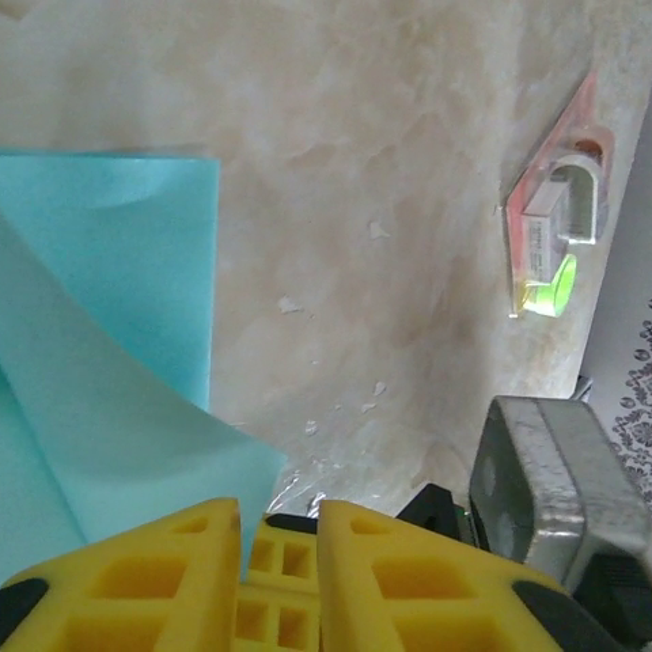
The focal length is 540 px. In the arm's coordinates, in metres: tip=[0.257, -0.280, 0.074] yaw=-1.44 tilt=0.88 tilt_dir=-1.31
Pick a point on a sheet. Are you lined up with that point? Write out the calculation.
Sheet: at (14, 409)
Where the gripper would land if it went straight down: (123, 434)
Gap right in the image ≈ -0.017 m
Gap up in the image ≈ 0.009 m
Image right, in the arm's axes = (cos(yaw), sin(yaw)) = (cos(-1.44), sin(-1.44)) = (0.130, -0.991)
Image up, in the arm's axes = (-sin(yaw), cos(yaw)) = (0.991, 0.130)
Move = gap right * image right + gap up * image up = -0.017 * (0.130, -0.991) + 0.009 * (0.991, 0.130) = (0.007, 0.018) m
Target = tip + move = (0.257, -0.280) + (0.007, 0.018) = (0.264, -0.262) m
Distance to move = sqrt(0.007^2 + 0.018^2) = 0.019 m
Lined up (within 0.02 m)? 0.019 < 0.02, so yes
